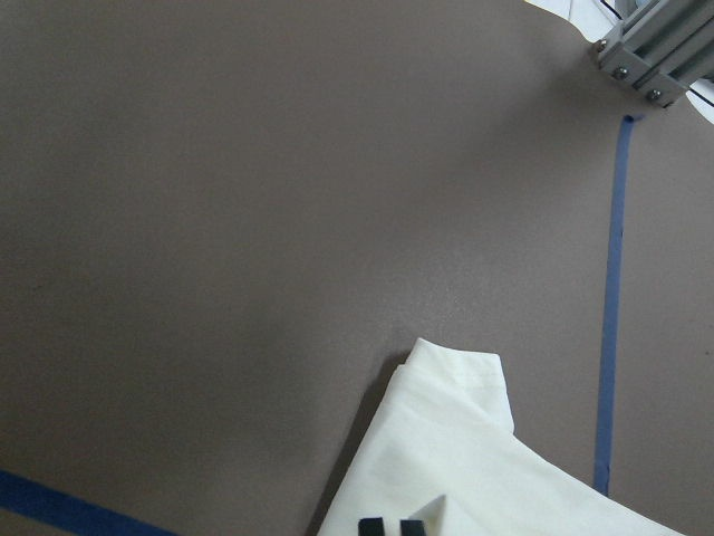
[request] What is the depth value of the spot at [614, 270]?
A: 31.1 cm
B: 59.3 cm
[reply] A
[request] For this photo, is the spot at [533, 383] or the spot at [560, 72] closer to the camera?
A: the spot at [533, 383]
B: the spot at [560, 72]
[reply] A
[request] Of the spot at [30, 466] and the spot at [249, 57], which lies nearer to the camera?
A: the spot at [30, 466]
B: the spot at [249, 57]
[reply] A
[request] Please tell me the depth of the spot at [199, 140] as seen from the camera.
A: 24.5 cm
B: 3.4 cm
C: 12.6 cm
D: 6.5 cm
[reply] A
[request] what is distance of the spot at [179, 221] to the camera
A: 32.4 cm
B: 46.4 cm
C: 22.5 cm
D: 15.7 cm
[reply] C
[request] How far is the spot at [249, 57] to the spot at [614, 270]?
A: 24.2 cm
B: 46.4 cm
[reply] A
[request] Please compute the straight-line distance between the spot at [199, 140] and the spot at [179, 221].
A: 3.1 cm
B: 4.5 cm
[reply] B
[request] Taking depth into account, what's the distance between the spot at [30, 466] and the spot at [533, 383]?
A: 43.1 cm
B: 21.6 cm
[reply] B
